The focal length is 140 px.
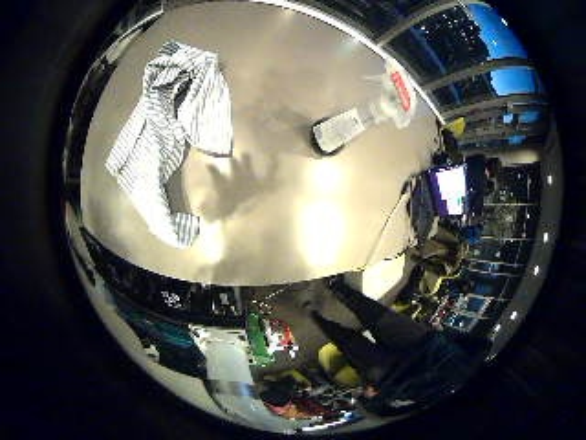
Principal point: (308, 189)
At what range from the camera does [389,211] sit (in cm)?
44.6

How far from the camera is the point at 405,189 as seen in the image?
1.627 feet

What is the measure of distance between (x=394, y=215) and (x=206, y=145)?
0.600 m

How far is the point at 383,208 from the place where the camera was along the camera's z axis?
0.430m

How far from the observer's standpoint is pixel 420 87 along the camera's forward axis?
1.618m

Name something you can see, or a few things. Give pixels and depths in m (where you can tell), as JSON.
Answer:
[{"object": "lit screen", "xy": [449, 187]}, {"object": "spray bottle", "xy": [356, 123], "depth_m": 0.200}, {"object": "pale table", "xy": [303, 230], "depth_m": 0.304}]

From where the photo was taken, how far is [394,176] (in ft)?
1.529

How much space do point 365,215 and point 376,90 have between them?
0.332 m

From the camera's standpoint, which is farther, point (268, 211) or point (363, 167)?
point (363, 167)

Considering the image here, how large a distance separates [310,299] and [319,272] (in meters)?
1.195

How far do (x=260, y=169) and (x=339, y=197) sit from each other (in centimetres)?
20.5

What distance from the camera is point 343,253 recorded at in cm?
35.2

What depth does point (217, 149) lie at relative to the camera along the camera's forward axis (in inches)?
8.51

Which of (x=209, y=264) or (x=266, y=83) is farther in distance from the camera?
(x=266, y=83)

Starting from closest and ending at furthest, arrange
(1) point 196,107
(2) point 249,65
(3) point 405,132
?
(1) point 196,107
(2) point 249,65
(3) point 405,132

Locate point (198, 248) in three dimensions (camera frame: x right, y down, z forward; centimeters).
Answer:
(-22.6, 12.8, 20.6)

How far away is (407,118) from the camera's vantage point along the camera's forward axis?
0.139 meters

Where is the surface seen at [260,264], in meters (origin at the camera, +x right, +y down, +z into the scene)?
(-0.110, 0.174, 0.259)
